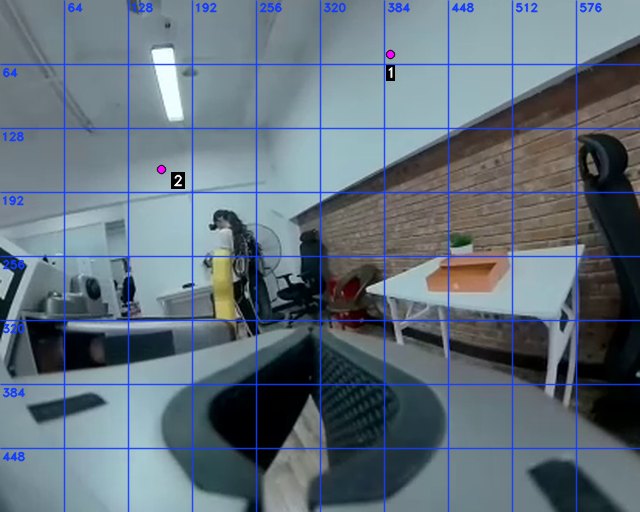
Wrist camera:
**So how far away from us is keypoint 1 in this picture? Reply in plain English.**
3.9 ft or so.

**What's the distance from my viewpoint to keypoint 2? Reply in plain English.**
9.9 ft.

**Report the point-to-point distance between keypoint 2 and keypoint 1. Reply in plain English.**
My estimate is 11.4 ft.

